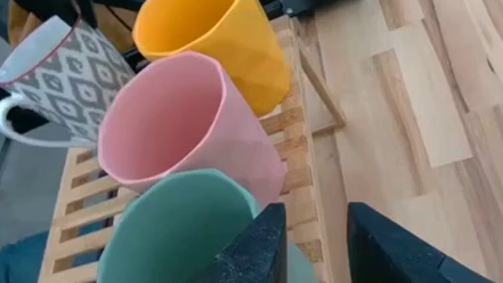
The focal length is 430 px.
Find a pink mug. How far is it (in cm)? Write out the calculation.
Position in the image: (181, 126)
Edges: (107, 114), (268, 136)
Apparent size = sqrt((268 - 107)**2 + (136 - 114)**2) = 162 px
Real size ~ 9.9 cm
Distance = focal length * real size / apparent size = 430 * 9.9 / 162 = 26.3 cm
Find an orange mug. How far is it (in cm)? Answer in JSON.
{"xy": [201, 15], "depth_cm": 32.8}
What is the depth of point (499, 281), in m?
0.364
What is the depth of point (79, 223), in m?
0.373
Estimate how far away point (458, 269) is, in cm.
7.0
